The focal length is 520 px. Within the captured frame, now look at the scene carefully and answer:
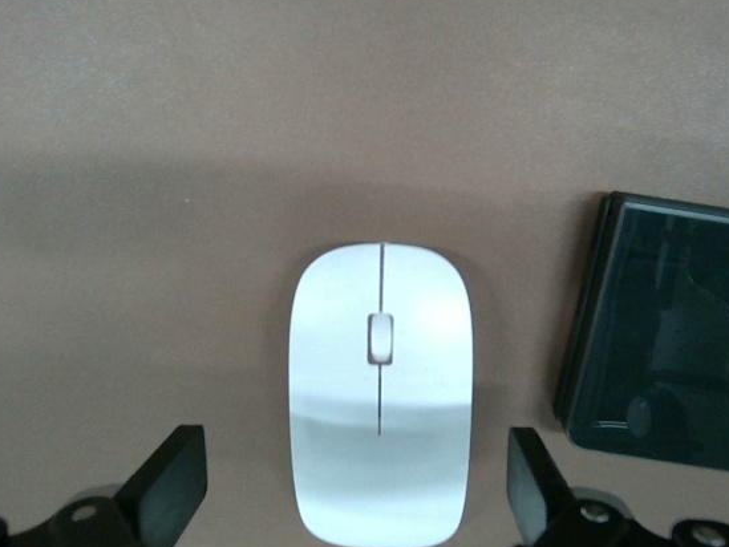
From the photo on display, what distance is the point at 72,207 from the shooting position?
0.577 ft

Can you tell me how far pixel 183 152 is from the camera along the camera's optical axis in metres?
0.17

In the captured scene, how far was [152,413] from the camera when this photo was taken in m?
0.19

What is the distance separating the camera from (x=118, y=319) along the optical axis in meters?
0.18

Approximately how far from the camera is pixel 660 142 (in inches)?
6.07

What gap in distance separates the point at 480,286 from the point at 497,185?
0.03 m

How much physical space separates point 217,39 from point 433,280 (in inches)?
3.93

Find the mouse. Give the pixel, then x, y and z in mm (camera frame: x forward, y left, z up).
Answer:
(381, 394), at (154, -5, -36)

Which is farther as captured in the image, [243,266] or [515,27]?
[243,266]

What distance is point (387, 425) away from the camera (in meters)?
0.16

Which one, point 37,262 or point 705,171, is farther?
point 37,262

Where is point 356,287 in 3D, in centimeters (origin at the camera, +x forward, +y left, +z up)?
(15.3, 0.2, -0.4)

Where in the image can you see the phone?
(684,332)

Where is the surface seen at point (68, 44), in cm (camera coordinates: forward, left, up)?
(16.3, 9.3, 7.2)

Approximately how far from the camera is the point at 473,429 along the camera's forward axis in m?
0.18

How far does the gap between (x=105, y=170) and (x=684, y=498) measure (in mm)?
232

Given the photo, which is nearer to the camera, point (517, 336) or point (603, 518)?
point (603, 518)

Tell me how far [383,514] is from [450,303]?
7.5 cm

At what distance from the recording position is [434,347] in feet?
0.50
